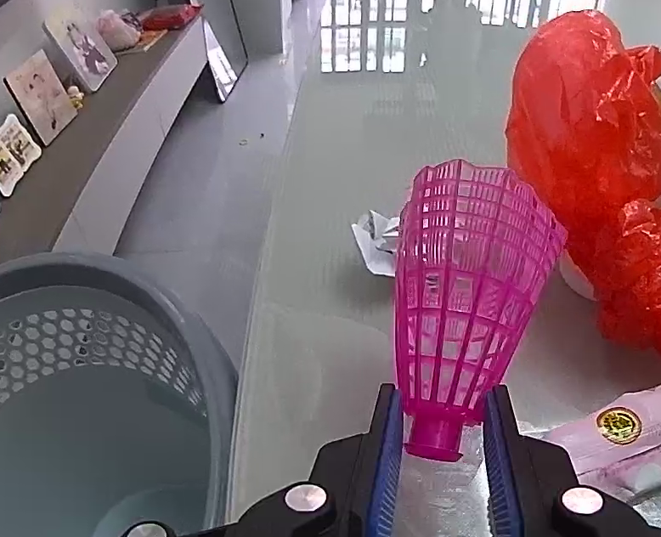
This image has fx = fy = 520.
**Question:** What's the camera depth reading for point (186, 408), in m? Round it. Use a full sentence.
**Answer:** Relative to the camera, point (186, 408) sits at a depth of 0.33 metres.

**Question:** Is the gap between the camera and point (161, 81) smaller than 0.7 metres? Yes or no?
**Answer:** No

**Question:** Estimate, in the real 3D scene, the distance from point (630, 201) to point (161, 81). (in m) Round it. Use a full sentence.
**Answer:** Between point (630, 201) and point (161, 81), the distance is 1.42 metres.

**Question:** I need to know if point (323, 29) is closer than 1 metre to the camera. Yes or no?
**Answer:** Yes

